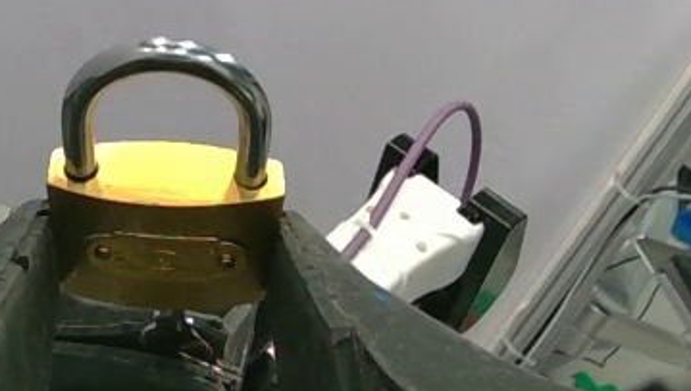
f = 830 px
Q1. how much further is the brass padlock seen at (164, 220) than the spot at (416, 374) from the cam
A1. roughly 4.8cm

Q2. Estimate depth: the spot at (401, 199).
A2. roughly 50.9cm

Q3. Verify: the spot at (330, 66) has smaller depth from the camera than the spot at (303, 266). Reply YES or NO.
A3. NO

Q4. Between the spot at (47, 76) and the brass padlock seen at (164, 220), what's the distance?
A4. roughly 74.0cm

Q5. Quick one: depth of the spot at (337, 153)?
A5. roughly 87.9cm

